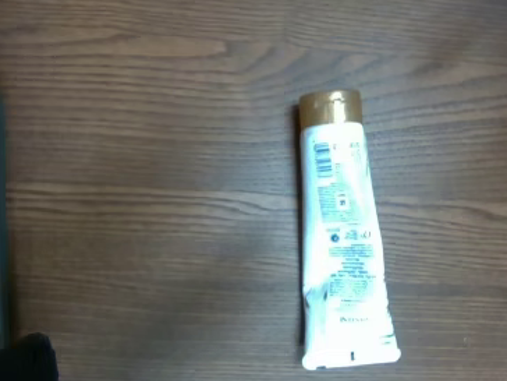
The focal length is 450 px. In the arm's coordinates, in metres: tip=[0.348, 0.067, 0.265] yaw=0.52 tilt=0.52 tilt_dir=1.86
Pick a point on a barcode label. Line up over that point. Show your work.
Barcode label: pixel (322, 148)
Where the gripper would land: (239, 257)
Offset right in the picture ≈ 0.056 m
Offset up in the picture ≈ 0.082 m
Picture right, in the arm's axes = (cos(yaw), sin(yaw)) = (cos(0.52), sin(0.52)) = (0.868, 0.497)
Picture up, in the arm's axes = (-sin(yaw), cos(yaw)) = (-0.497, 0.868)
Move = offset right × picture right + offset up × picture up = 0.056 × (0.868, 0.497) + 0.082 × (-0.497, 0.868) = (0.008, 0.099) m
Target = tip + move = (0.348, 0.067) + (0.008, 0.099) = (0.356, 0.166) m
Distance to move = √(0.008² + 0.099²) = 0.099 m
Lined up already (within 0.02 m)? 0.099 ≥ 0.02, so no
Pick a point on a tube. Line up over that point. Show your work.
Tube: pixel (350, 335)
Where the gripper would land: (239, 257)
Offset right in the picture ≈ 0.082 m
Offset up in the picture ≈ -0.056 m
Picture right, in the arm's axes = (cos(yaw), sin(yaw)) = (cos(0.52), sin(0.52)) = (0.868, 0.497)
Picture up, in the arm's axes = (-sin(yaw), cos(yaw)) = (-0.497, 0.868)
Move = offset right × picture right + offset up × picture up = 0.082 × (0.868, 0.497) + (-0.056) × (-0.497, 0.868) = (0.099, -0.008) m
Target = tip + move = (0.348, 0.067) + (0.099, -0.008) = (0.447, 0.059) m
Distance to move = √(0.099² + (-0.008)²) = 0.099 m
Lined up already (within 0.02 m)? 0.099 ≥ 0.02, so no
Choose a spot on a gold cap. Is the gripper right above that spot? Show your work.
Gold cap: pixel (332, 106)
Where the gripper would land: (239, 257)
Offset right in the picture ≈ 0.063 m
Offset up in the picture ≈ 0.112 m
Picture right, in the arm's axes = (cos(yaw), sin(yaw)) = (cos(0.52), sin(0.52)) = (0.868, 0.497)
Picture up, in the arm's axes = (-sin(yaw), cos(yaw)) = (-0.497, 0.868)
Move = offset right × picture right + offset up × picture up = 0.063 × (0.868, 0.497) + 0.112 × (-0.497, 0.868) = (-0.001, 0.129) m
Target = tip + move = (0.348, 0.067) + (-0.001, 0.129) = (0.347, 0.196) m
Distance to move = √((-0.001)² + 0.129²) = 0.129 m
Lined up (within 0.02 m)? 0.129 ≥ 0.02, so no
